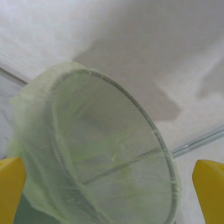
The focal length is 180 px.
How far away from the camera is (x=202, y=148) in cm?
86.5

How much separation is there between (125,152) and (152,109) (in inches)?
13.27

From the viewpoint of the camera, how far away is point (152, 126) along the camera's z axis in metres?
0.38

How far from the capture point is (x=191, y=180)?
0.83 m

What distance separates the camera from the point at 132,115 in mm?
396

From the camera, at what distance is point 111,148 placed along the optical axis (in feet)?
1.42

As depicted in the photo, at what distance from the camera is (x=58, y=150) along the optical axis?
6.87 inches

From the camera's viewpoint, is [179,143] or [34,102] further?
[179,143]

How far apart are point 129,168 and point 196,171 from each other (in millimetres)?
319

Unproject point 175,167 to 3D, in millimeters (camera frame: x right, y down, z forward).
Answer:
(120, 104, 346)

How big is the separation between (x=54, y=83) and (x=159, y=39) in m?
0.38

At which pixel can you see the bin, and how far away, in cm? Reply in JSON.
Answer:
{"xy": [98, 153], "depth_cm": 45.3}

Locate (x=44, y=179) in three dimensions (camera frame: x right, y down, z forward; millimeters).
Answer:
(-63, 63, 171)

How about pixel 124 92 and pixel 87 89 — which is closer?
pixel 87 89

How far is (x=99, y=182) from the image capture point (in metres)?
0.44

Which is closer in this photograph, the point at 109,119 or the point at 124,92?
the point at 124,92

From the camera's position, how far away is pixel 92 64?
1.803 ft

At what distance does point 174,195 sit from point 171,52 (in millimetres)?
393
